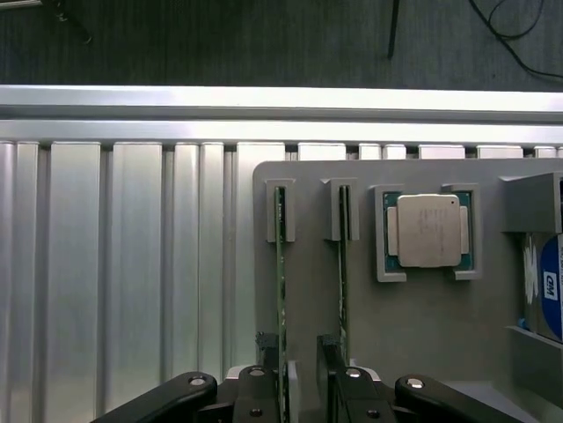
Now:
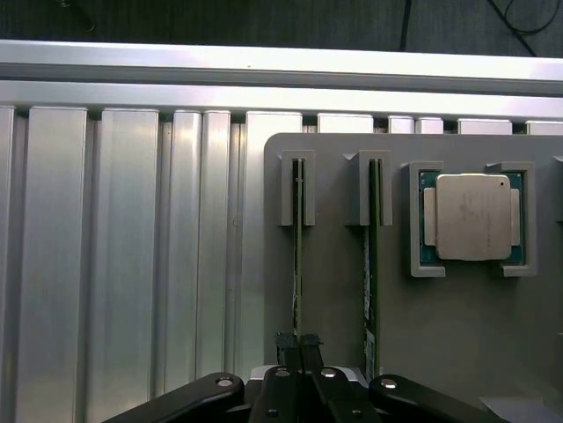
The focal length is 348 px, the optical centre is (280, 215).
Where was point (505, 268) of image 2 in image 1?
[456, 273]
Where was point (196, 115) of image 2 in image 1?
[194, 147]
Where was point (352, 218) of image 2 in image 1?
[327, 234]
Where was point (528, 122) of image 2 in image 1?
[478, 147]
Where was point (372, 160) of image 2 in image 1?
[341, 187]
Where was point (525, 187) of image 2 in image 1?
[472, 204]
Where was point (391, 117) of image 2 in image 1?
[361, 145]
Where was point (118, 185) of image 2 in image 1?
[128, 208]
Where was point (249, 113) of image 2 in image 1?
[239, 144]
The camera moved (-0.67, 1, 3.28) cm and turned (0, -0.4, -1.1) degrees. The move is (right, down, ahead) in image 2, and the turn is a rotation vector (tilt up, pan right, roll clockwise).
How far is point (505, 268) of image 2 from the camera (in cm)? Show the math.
Same point in image 1: (456, 273)
Lens distortion: small
Without the rotation = (456, 273) rotated by (0, 0.4, 1.1) degrees = (458, 277)
Shift in x = 458 - 505 = -47 px
Pixels from centre = 458 - 280 = 178 px
Depth = (focal length * move right - pixels from centre * move ahead) / shift = (348 * (-0.67) - 178 * 3.28) / (-47) = (-233.16 - 583.84) / (-47) = -817 / (-47) = 17.4 cm
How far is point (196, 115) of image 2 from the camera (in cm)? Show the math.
Same point in image 1: (194, 147)
Lens distortion: small
Without the rotation = (194, 147) rotated by (0, 0.4, 1.1) degrees = (198, 146)
Shift in y = 146 - 115 = 31 px
Pixels from centre = 146 - 215 = -69 px
Depth = (focal length * move down - pixels from centre * move ahead) / shift = (348 * 1 - (-69) * 3.28) / 31 = (348 - (-226.32)) / 31 = 574.32 / 31 = 18.5 cm
